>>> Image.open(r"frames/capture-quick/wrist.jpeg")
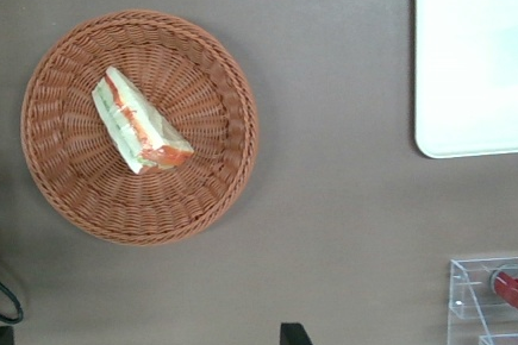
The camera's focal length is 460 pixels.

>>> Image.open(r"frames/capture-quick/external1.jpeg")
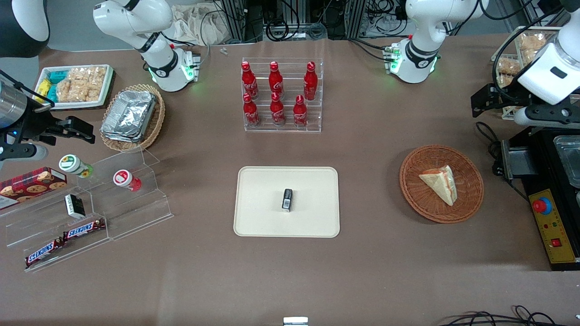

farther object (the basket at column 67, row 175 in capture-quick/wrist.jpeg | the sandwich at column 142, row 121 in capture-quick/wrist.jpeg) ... the basket
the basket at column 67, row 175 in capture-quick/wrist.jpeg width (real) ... 29.5cm
